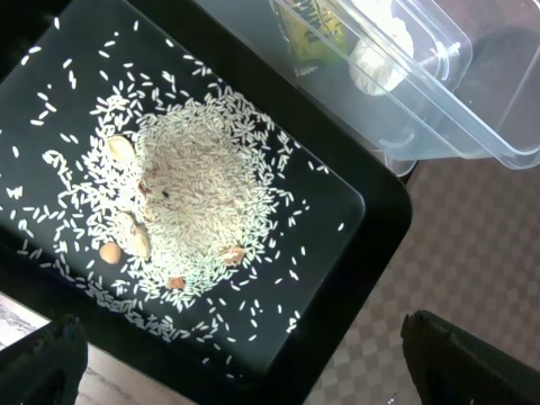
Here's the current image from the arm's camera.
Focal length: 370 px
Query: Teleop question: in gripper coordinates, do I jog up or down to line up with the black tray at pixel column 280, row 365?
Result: The gripper should go down.
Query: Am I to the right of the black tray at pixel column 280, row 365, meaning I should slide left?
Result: no
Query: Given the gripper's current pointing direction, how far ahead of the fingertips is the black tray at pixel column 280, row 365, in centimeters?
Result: 11.0 cm along the approach axis.
